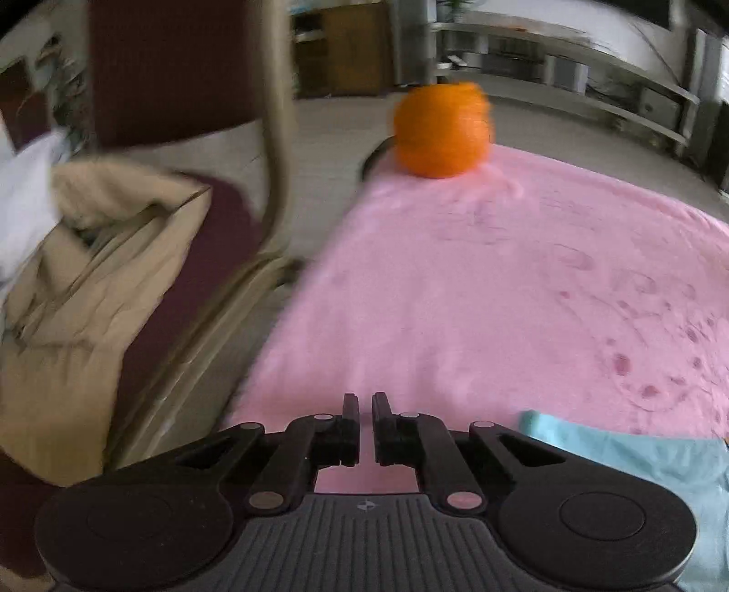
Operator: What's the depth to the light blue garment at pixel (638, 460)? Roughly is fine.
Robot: About 0.12 metres.
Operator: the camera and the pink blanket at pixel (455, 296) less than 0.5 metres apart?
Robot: Yes.
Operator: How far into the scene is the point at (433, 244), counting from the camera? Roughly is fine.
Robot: About 0.24 metres.
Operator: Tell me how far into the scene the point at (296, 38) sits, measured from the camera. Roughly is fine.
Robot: About 1.53 metres.
